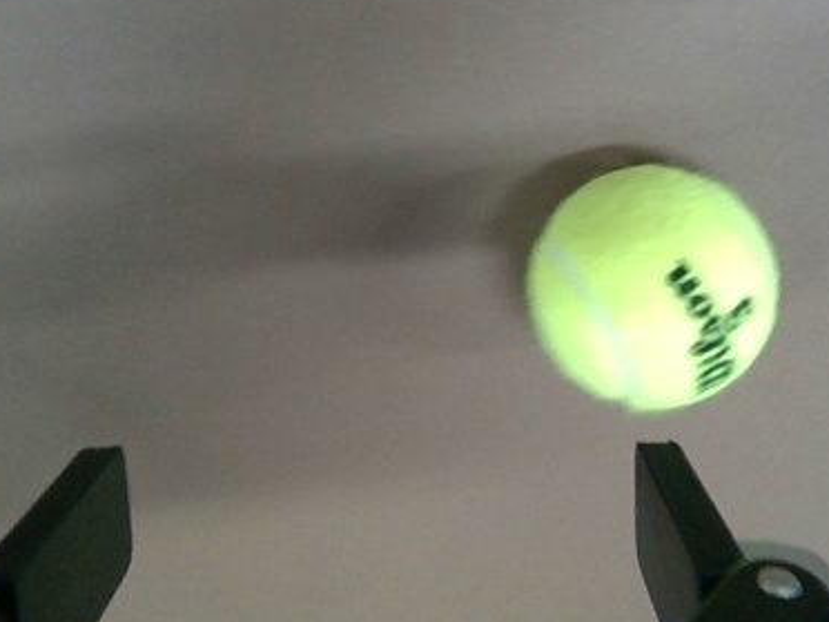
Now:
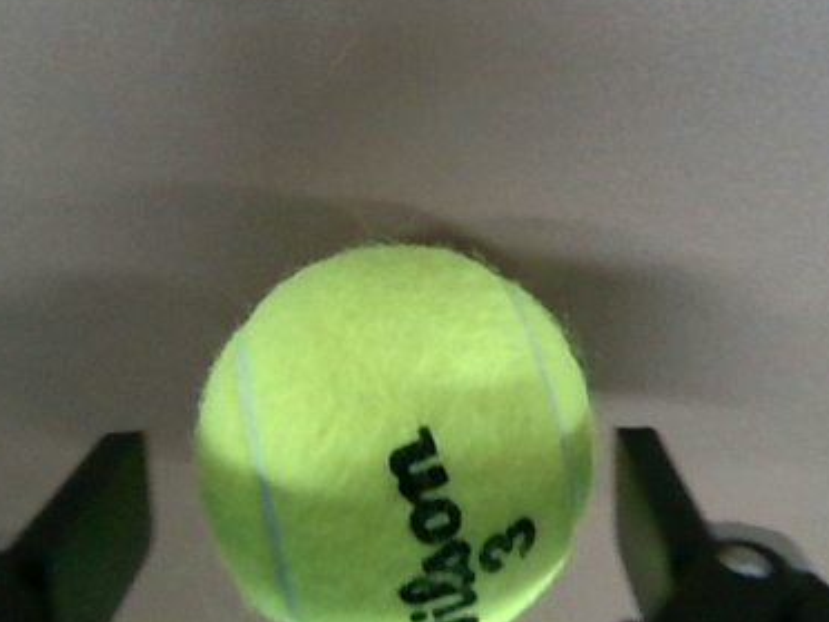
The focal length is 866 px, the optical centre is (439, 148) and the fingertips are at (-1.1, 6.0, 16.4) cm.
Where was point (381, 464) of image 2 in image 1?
[660, 282]
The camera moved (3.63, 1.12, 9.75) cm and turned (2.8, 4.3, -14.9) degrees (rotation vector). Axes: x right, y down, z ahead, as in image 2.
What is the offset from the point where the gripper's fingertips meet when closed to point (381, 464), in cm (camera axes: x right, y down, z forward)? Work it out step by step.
In image 1: (660, 282)
Lens distortion: small
Corrected for the turn = (660, 282) rotated by (-2.8, -4.3, 14.9) degrees = (548, 367)
Disparity in x = 548 - 381 = 167 px
Pixels from centre = 548 - 439 = 109 px
Depth = (focal length · move right - pixels from centre · move ahead) / disparity = (866 · 3.63 - 109 · 9.75) / 167 = (3143.58 - 1062.75) / 167 = 2080.83 / 167 = 12.5 cm
Right of the camera = (x - centre x) · depth / focal length = (381 - 439) · 12.5 / 866 = -0.8 cm
Down from the camera = (y - centre y) · depth / focal length = (464 - 148) · 12.5 / 866 = 4.6 cm
From the fingertips = (right, down, depth) - fingertips = (-0.8, 4.6, 12.5) - (-1.1, 6.0, 16.4) = (0.3, -1.4, -3.9) cm
Is that point where the fingertips would close? no
